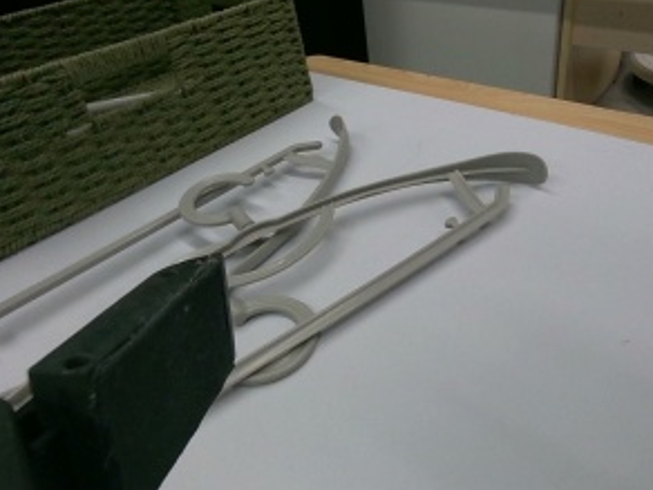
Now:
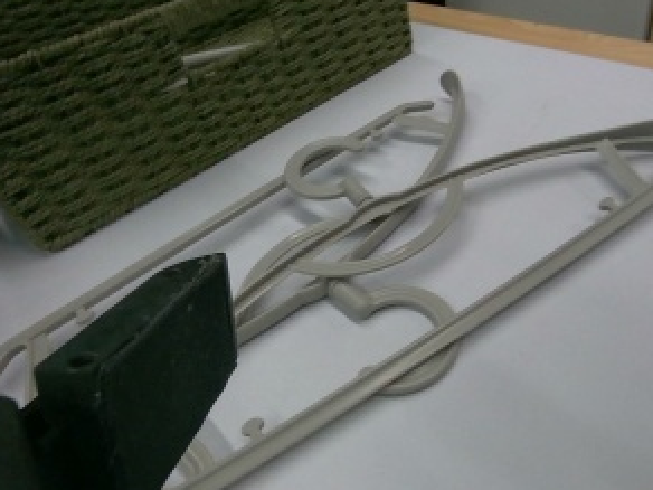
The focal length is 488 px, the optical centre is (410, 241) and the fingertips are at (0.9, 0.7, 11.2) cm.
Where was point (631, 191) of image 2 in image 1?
[474, 212]
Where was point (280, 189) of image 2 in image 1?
[176, 219]
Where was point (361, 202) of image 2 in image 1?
[243, 227]
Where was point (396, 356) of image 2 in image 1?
[258, 352]
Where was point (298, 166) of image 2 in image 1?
[192, 199]
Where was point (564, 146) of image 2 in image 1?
[423, 177]
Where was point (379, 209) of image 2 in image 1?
[259, 232]
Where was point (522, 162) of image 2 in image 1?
[387, 191]
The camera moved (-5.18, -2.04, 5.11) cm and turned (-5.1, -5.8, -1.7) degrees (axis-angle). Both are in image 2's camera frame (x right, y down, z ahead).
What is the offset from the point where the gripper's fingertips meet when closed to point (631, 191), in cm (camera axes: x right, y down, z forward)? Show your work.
In image 1: (474, 212)
Lens distortion: small
Corrected for the turn = (474, 212) rotated by (5.1, 5.8, 1.7) degrees = (527, 170)
Disparity in x = 527 - 631 = -104 px
Pixels from centre = 527 - 410 = 117 px
Depth = (focal length · move right - pixels from centre · move ahead) / disparity = (488 · (-5.18) - 117 · 5.11) / (-104) = (-2527.84 - 597.87) / (-104) = -3125.71 / (-104) = 30.1 cm
Right of the camera = (x - centre x) · depth / focal length = (631 - 410) · 30.1 / 488 = 13.6 cm
Down from the camera = (y - centre y) · depth / focal length = (191 - 241) · 30.1 / 488 = -3.1 cm
From the fingertips = (right, down, depth) - fingertips = (13.6, -3.1, 30.1) - (0.9, 0.7, 11.2) = (12.7, -3.8, 18.9) cm
Between the fingers? no
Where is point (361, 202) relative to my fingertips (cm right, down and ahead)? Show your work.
In image 1: (243, 227)
Lens distortion: small
Corrected for the turn = (243, 227) rotated by (5.1, 5.8, 1.7) degrees = (297, 180)
Disparity in x = 297 - 361 = -64 px
Pixels from centre = 297 - 410 = -113 px
Depth = (focal length · move right - pixels from centre · move ahead) / disparity = (488 · (-5.18) - (-113) · 5.11) / (-64) = (-2527.84 - (-577.43)) / (-64) = -1950.41 / (-64) = 30.5 cm
Right of the camera = (x - centre x) · depth / focal length = (361 - 410) · 30.5 / 488 = -3.1 cm
Down from the camera = (y - centre y) · depth / focal length = (202 - 241) · 30.5 / 488 = -2.4 cm
From the fingertips = (right, down, depth) - fingertips = (-3.1, -2.4, 30.5) - (0.9, 0.7, 11.2) = (-4.0, -3.1, 19.3) cm
Between the fingers? no
